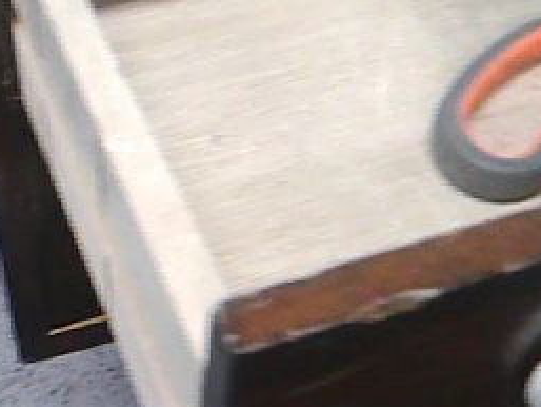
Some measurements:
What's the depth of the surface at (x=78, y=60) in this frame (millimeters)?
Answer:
199 millimeters
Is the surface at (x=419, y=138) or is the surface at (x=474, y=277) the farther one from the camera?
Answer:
The surface at (x=419, y=138)
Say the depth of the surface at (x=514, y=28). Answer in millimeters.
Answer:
309 millimeters
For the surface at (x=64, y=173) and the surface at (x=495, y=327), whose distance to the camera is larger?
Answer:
The surface at (x=64, y=173)
